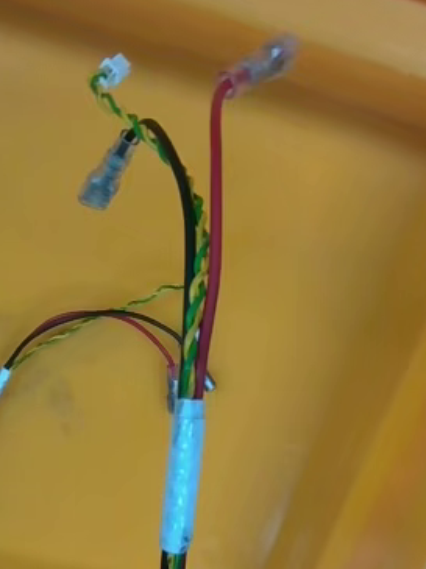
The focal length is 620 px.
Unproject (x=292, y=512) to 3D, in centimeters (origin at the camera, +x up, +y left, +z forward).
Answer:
(-10.3, -3.6, 27.1)

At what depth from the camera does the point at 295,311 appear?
0.24 m

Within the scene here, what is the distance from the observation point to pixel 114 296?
24.0 centimetres

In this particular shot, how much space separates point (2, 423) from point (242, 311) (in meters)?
0.11

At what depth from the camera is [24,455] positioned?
257mm

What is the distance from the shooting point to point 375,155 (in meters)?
0.23

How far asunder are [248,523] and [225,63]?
190mm

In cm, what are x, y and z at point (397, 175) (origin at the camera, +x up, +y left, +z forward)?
(3.9, -6.6, 23.4)

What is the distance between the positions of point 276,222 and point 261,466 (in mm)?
106

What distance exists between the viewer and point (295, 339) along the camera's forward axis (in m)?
0.25

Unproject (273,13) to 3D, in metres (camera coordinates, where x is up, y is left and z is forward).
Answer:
(0.064, -0.014, 0.157)

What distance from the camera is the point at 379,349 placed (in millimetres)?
252

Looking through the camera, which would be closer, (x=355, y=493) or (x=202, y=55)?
(x=202, y=55)

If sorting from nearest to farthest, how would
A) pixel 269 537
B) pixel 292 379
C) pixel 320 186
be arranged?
pixel 320 186 → pixel 292 379 → pixel 269 537

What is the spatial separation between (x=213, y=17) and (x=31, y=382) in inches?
6.08

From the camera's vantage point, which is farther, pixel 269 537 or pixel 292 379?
pixel 269 537

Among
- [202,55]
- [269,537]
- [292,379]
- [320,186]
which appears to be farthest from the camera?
[269,537]

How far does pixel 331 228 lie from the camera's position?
23.7cm

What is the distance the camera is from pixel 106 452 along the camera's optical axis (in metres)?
0.26

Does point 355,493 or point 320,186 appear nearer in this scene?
point 320,186

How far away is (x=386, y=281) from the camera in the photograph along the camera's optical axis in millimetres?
245

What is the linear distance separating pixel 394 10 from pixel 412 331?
5.13 inches
